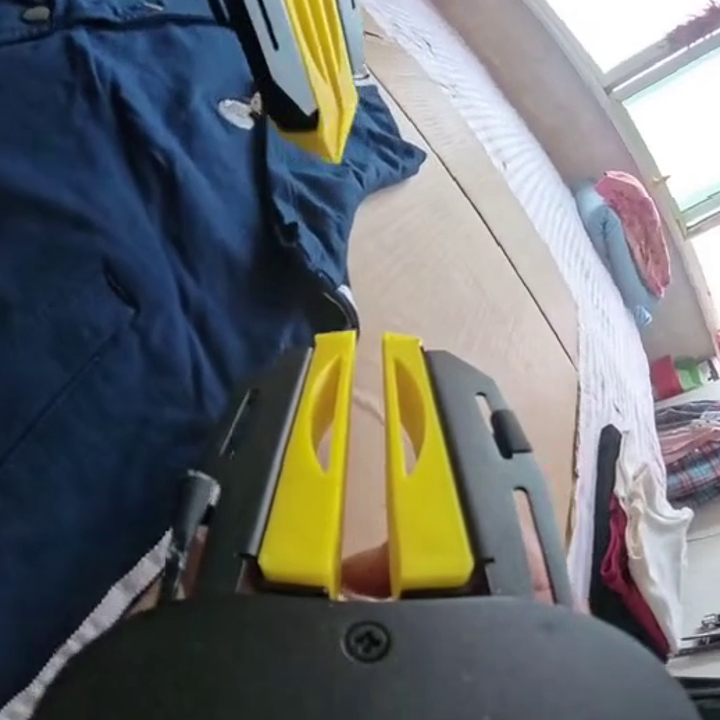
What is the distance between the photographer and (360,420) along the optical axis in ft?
0.929

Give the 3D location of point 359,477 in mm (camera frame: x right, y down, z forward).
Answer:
(-1, 81, 264)

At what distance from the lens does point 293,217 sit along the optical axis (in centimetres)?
28.9

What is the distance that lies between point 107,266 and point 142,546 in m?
0.144

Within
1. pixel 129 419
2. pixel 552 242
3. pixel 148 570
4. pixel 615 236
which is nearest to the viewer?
pixel 148 570

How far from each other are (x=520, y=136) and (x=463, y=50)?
2.162 feet

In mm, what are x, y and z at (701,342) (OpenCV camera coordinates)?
(2719, -105, 2397)

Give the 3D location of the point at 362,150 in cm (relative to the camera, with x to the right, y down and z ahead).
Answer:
(0.2, -23.9, 40.9)

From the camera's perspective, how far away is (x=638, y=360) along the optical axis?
5.013ft

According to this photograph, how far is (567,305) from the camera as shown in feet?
2.814

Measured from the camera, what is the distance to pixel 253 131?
0.304 metres

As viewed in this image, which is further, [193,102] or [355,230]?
[355,230]

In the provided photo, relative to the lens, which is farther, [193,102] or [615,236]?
[615,236]

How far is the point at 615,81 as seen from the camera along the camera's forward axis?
1.878 m

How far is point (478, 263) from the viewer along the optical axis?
21.83 inches

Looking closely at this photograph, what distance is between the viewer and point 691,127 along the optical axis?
1.845m

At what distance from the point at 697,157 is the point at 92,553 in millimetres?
3489

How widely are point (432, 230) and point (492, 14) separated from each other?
258.8 centimetres

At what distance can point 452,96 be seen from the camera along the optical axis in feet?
3.318

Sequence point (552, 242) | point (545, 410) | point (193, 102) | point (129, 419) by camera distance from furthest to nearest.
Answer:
point (552, 242) → point (545, 410) → point (193, 102) → point (129, 419)

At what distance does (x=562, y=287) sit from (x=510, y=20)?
228.5 cm

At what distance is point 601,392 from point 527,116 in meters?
2.154

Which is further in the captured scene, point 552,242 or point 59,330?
point 552,242
